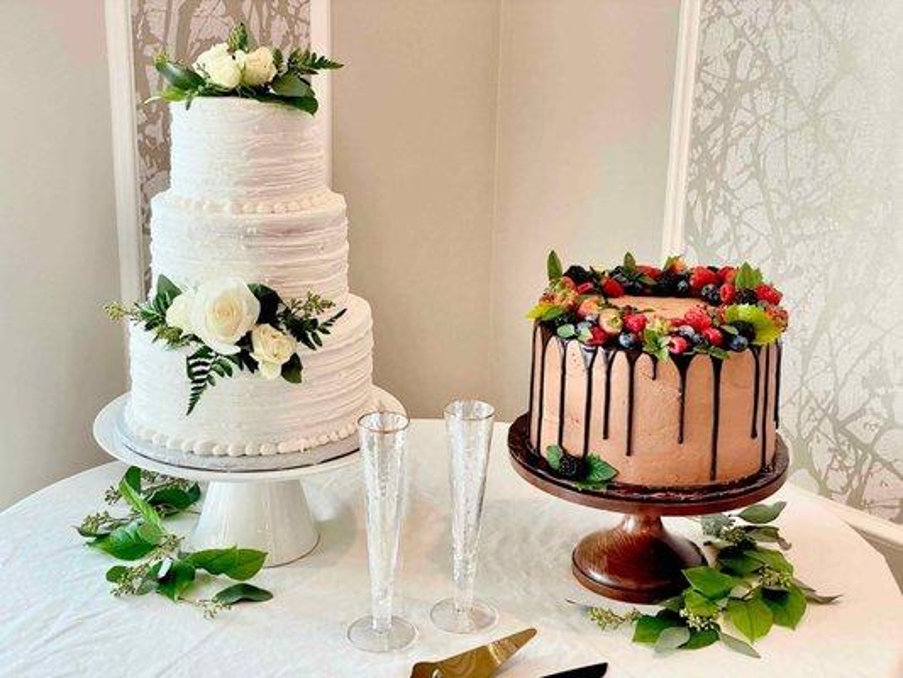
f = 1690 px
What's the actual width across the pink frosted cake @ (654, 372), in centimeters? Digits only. 24.0
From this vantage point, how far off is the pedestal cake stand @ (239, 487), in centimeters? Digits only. 175.7
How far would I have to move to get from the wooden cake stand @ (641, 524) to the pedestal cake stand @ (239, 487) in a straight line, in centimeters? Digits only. 41.7
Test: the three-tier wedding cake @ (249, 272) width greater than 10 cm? yes
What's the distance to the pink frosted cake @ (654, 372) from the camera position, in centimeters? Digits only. 161.4
